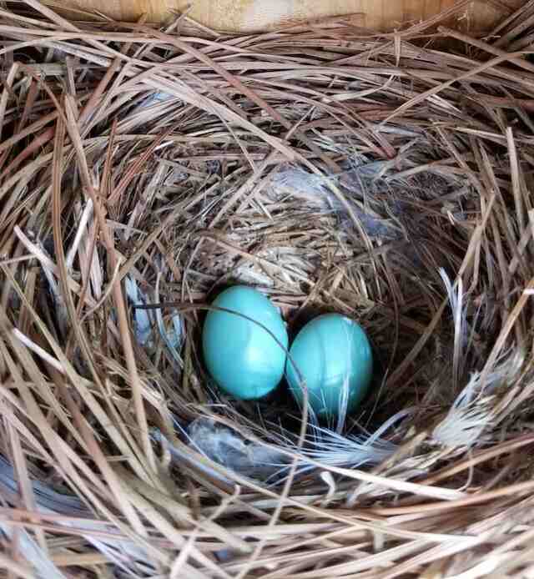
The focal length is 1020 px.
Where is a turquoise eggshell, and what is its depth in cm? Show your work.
Pixel: (244, 344)
Endpoints: (238, 285), (251, 399)
Span in the image = √((251 − 238)² + (399 − 285)²) = 115 px
Real span ≈ 2.0 cm
Distance = focal length × real span / span in the image = 1020 × 2.0 / 115 = 17.7 cm
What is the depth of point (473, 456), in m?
0.15
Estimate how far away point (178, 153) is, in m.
0.18
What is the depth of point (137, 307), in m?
0.17
